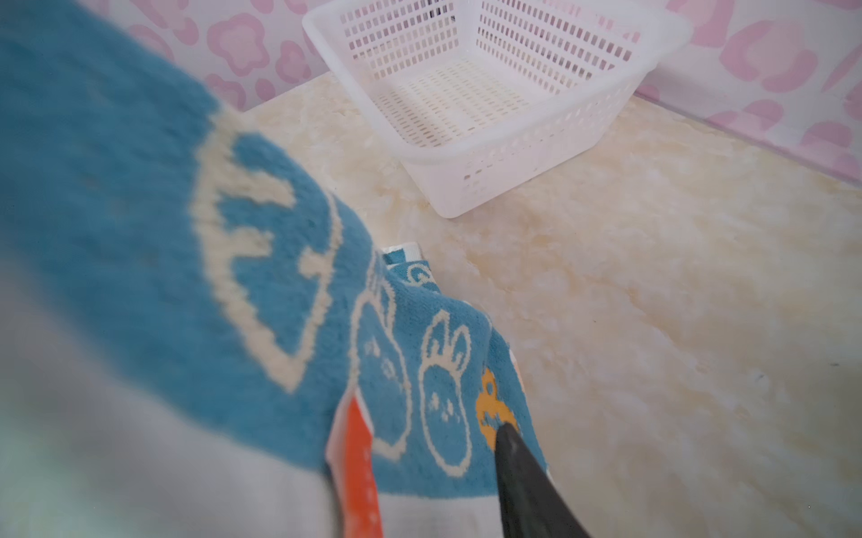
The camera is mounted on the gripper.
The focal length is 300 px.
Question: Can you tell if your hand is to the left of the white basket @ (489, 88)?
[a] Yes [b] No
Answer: [a] Yes

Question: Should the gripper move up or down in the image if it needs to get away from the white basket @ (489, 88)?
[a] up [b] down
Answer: [b] down

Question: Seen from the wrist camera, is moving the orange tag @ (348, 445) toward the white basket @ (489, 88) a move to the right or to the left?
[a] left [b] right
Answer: [b] right

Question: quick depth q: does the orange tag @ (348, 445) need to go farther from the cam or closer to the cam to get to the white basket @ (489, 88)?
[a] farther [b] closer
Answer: [a] farther

